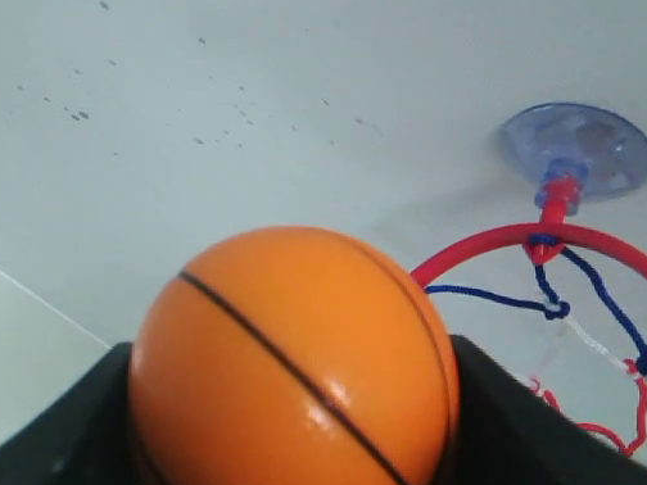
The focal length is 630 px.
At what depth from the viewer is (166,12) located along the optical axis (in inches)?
8.27

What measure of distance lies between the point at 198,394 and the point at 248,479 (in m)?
0.013

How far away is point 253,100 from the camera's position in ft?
0.760

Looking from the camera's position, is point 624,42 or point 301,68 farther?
point 301,68

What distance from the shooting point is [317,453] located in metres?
0.089

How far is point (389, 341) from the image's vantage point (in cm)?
9.6

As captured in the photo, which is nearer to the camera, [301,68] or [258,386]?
[258,386]

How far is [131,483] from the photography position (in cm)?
10.5

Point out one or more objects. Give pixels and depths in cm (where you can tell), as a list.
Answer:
- orange ball [294, 386]: 9.0 cm
- hoop [574, 239]

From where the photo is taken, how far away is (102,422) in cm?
9.0

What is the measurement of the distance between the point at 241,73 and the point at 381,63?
0.057 metres

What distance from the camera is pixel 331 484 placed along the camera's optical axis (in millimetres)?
89

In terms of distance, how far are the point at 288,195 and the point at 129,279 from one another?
28.2cm

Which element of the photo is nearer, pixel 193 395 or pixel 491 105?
pixel 193 395

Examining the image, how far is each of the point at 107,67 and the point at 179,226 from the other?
0.428 ft

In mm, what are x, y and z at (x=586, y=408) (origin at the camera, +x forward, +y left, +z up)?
(332, -131, -83)

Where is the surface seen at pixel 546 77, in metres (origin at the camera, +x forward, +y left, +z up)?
(0.168, -0.058, 0.043)

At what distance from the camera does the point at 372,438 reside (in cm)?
9.1
